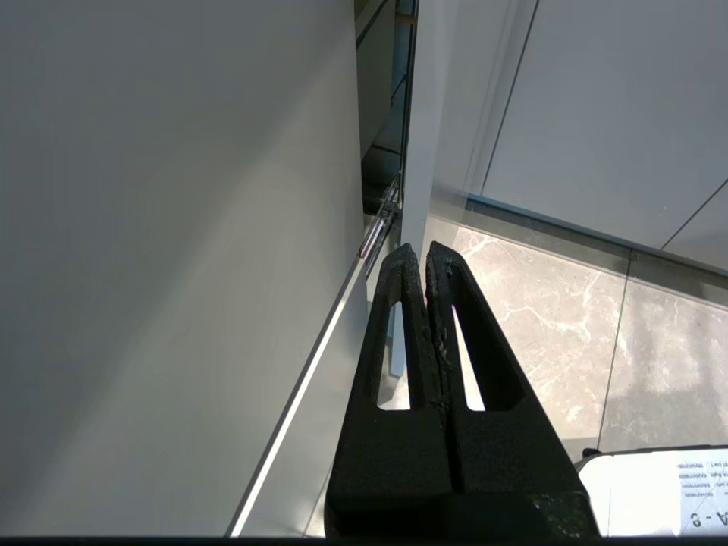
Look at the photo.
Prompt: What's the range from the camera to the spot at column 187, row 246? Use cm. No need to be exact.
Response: 18 centimeters.

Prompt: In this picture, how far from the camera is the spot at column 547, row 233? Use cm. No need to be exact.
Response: 98 centimeters.

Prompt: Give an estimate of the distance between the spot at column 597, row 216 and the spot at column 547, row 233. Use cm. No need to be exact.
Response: 15 centimeters.

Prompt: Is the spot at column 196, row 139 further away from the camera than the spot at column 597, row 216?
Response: No.

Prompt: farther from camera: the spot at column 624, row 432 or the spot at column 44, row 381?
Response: The spot at column 624, row 432.

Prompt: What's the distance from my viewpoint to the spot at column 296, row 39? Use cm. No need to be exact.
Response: 22 centimeters.

